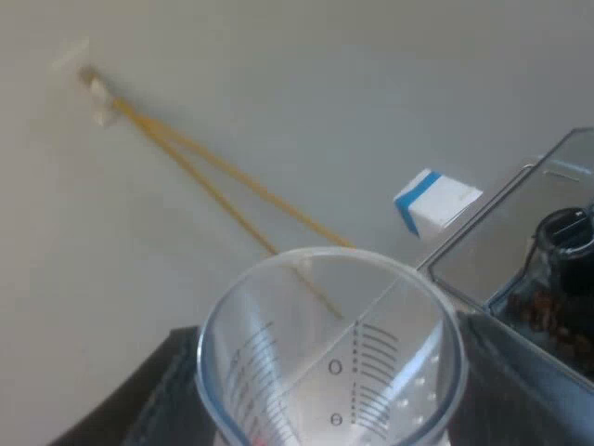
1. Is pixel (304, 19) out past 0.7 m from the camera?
Yes.
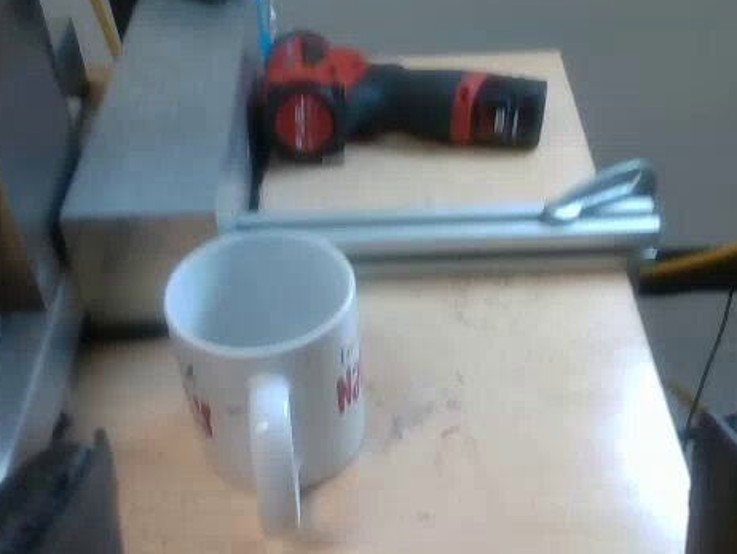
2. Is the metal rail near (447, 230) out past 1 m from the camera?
No.
